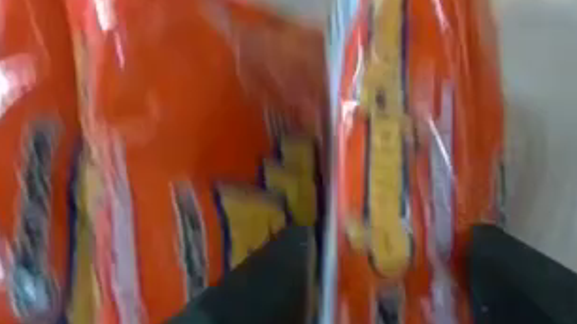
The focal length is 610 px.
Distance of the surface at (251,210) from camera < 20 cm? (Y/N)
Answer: Y
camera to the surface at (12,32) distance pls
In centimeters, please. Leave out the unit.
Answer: 14.7
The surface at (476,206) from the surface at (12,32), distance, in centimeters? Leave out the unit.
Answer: 11.3
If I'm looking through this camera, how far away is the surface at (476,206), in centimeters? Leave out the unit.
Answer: 9.8
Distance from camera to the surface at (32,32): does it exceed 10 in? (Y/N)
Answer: N
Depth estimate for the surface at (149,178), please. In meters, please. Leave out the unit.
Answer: 0.125
